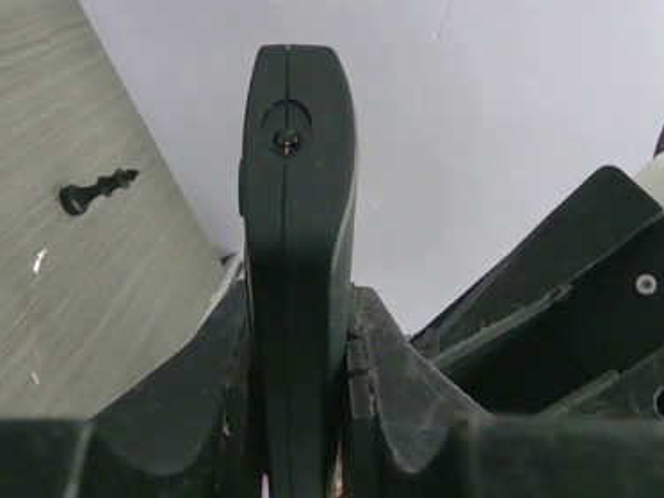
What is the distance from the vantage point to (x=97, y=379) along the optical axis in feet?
1.819

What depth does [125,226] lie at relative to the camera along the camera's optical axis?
0.674 meters

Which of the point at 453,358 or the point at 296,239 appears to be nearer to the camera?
the point at 296,239

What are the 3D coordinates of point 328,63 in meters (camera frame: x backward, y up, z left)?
(-0.095, 0.023, 0.000)

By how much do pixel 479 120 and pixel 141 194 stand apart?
35.5 cm

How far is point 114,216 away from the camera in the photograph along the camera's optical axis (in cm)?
66.3

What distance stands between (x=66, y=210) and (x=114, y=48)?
0.260 m

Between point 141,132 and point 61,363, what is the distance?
12.60 inches

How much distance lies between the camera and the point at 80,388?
0.536 metres

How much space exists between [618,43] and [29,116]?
0.565 m

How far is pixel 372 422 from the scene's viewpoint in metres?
0.080

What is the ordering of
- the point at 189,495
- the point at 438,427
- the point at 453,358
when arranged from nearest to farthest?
the point at 189,495
the point at 438,427
the point at 453,358

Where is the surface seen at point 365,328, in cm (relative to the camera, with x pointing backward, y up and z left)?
(-11.4, -1.1, -0.5)

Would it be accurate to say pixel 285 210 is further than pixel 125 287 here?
No

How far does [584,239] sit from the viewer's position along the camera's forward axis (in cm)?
22.8

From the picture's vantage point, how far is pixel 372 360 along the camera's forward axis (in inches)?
3.98

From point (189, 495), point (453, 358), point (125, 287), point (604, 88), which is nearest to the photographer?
point (189, 495)

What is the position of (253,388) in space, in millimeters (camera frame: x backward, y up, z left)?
(-100, -18, 10)

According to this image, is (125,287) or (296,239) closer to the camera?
(296,239)

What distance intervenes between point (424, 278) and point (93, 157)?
395 millimetres

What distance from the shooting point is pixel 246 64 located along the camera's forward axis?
79.0 centimetres

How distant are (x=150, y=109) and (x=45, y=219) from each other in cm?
27.6

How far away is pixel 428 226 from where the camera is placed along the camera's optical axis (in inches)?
33.58
